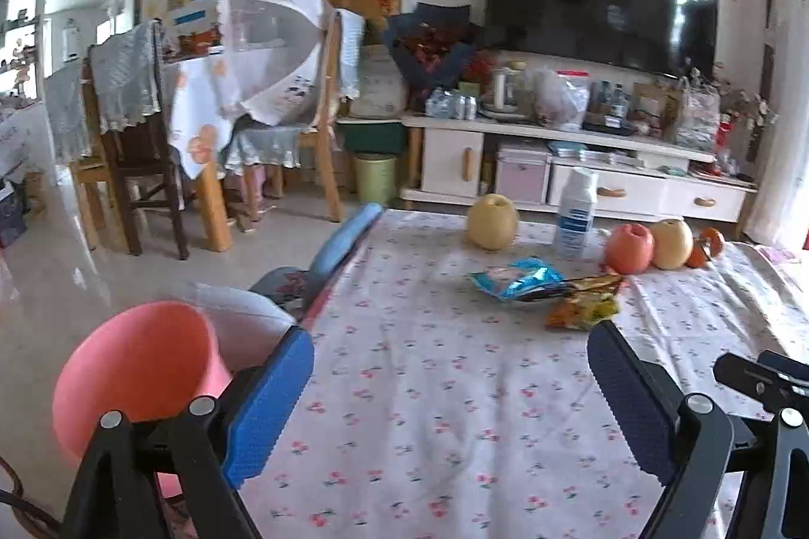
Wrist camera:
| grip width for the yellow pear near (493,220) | 7.4 centimeters. |
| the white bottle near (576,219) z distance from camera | 49.9 centimeters. |
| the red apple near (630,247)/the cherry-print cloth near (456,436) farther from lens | The red apple. |
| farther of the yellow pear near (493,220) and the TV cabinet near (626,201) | The TV cabinet. |
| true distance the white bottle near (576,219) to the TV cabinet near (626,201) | 119.2 centimeters. |
